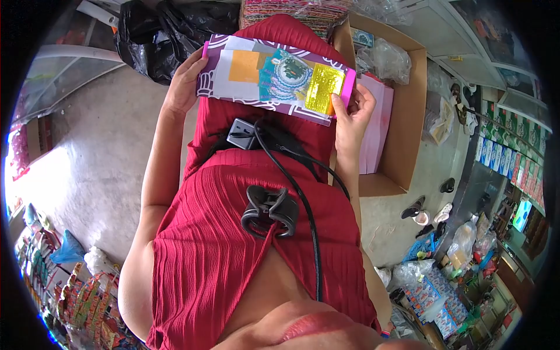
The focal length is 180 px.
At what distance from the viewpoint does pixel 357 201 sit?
362mm

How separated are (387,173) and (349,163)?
0.633 metres

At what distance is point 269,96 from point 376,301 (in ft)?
1.201

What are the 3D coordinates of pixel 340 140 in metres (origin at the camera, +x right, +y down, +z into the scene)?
(0.109, -0.073, 0.315)

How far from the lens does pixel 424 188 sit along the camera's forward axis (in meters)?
1.036

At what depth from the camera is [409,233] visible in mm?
1270

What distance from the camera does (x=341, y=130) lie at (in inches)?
12.18

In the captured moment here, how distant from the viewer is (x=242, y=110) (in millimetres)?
336

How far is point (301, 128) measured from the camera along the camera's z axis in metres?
0.354

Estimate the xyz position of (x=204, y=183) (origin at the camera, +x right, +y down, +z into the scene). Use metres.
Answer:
(-0.082, 0.003, 0.178)

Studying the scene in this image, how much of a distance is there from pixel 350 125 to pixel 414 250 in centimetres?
187.5

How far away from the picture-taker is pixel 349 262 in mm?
183

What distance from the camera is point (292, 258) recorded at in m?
0.154

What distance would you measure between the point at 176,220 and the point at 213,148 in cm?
19.2

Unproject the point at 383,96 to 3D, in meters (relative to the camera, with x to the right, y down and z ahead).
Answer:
(0.507, -0.419, 0.725)

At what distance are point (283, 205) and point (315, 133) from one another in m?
0.238

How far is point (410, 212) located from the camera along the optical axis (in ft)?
3.647

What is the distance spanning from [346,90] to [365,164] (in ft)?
2.049
